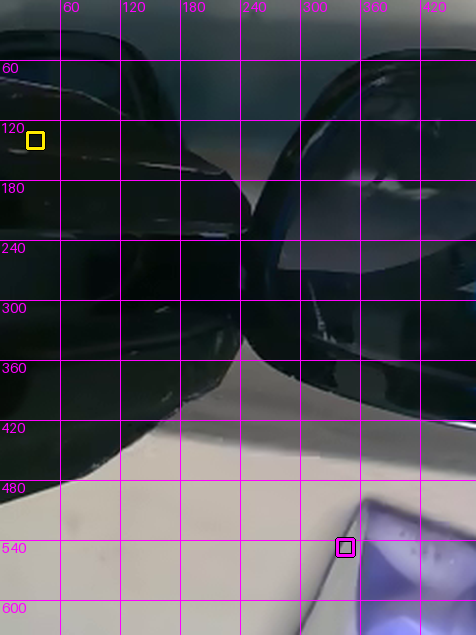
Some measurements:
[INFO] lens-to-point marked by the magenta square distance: 27.0 cm
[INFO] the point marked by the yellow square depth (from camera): 8.1 cm
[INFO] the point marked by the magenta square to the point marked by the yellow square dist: 21.7 cm
